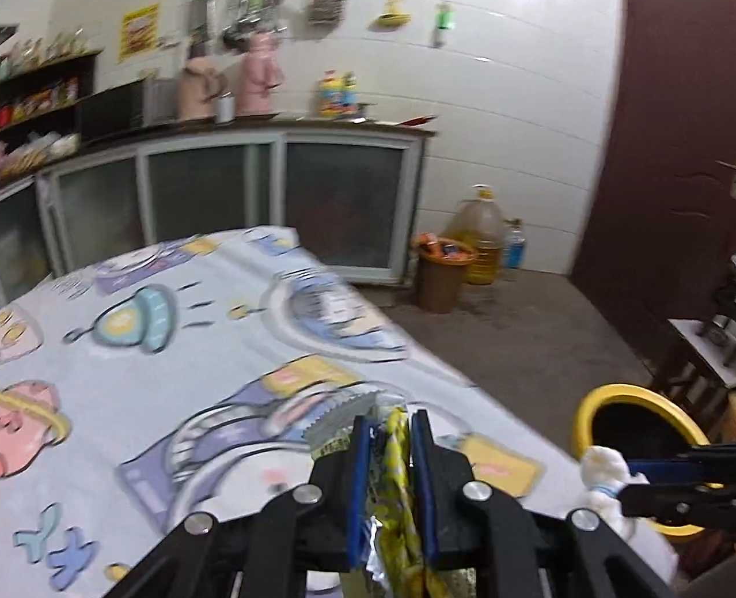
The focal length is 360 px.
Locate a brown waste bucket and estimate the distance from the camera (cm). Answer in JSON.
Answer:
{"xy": [443, 275], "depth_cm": 142.1}

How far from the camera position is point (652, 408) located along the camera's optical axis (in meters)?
0.411

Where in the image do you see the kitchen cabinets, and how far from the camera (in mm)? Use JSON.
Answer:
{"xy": [215, 189], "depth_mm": 1214}

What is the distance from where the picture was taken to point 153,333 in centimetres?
37.9

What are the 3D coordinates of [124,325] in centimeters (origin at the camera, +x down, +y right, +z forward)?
(2.5, -31.9, 38.2)

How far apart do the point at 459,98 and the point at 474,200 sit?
0.553m

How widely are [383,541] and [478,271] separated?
1795mm

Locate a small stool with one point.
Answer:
(732,344)

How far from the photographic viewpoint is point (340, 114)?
59.13 inches

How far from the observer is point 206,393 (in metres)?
0.309

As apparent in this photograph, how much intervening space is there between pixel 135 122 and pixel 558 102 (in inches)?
83.54

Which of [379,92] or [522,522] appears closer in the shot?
[522,522]

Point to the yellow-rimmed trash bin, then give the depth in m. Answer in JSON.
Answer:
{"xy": [642, 407], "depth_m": 0.420}

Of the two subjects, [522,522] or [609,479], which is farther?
[609,479]

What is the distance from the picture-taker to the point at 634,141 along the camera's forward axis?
135.0 cm

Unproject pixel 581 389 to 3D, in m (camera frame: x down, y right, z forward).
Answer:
(0.327, 0.811, 1.134)

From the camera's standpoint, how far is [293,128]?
3.655 ft

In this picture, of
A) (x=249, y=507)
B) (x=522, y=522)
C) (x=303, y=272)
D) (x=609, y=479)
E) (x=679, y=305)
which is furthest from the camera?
(x=679, y=305)

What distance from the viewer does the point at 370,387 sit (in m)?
0.338

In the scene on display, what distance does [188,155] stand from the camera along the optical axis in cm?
113.1

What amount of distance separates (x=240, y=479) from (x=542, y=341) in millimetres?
1450

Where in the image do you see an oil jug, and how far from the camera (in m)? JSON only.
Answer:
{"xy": [482, 235], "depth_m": 1.708}

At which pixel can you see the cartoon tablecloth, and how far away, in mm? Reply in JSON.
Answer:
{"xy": [99, 385], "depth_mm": 292}
